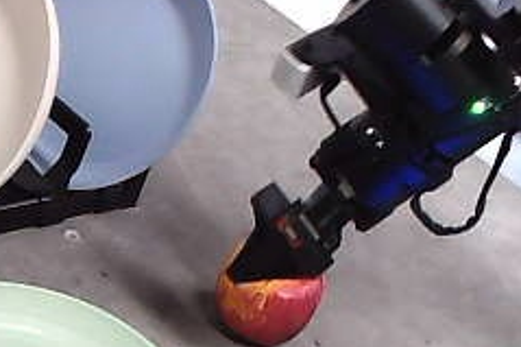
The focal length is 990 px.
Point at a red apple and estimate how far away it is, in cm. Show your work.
Position in the image: (264, 313)
Edges: (217, 304), (312, 313)
Span in the image = √((312 - 217)² + (313 - 304)²) = 95 px
True span ≈ 6.7 cm
Distance from the camera = focal length × true span / span in the image = 990 × 6.7 / 95 = 69.8 cm
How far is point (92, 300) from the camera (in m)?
0.672
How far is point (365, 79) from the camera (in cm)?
57.5
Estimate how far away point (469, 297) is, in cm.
90.1
